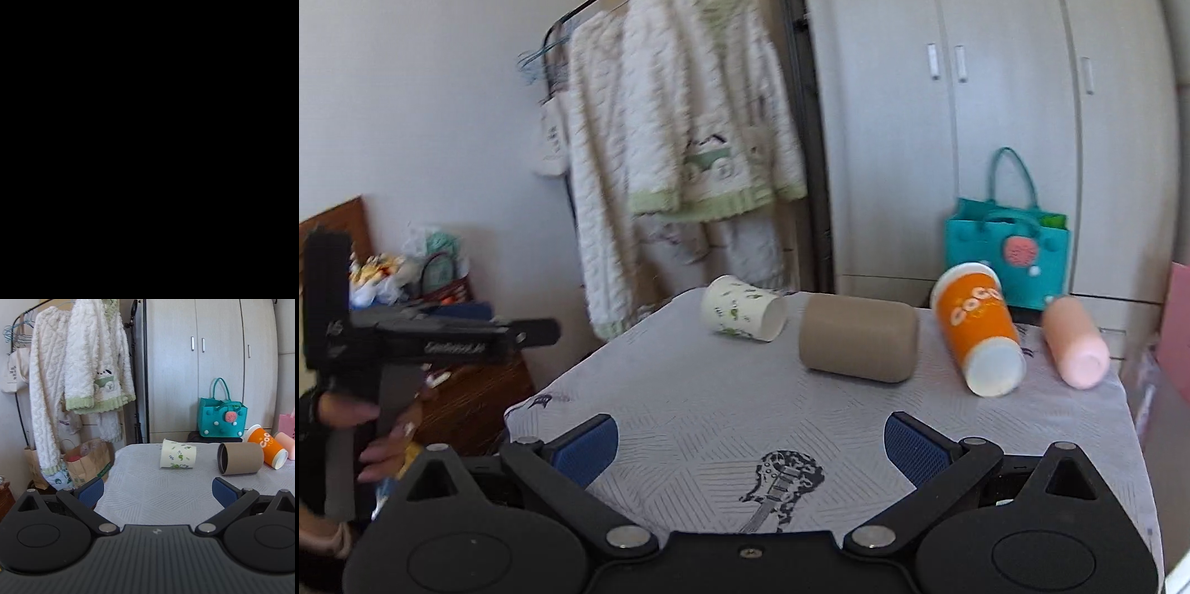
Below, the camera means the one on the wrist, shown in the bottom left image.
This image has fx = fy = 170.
Between the brown cup seen at x=240, y=461 and point x=107, y=386, the distance is sixty-three centimetres.
The brown cup seen at x=240, y=461 appears at a camera distance of thirty-three centimetres.
Going straight from point x=162, y=313 to point x=130, y=480 covers one hundred one centimetres.
Point x=162, y=313 is at a depth of eighty-one centimetres.
The camera depth at point x=176, y=371 is ninety-eight centimetres.
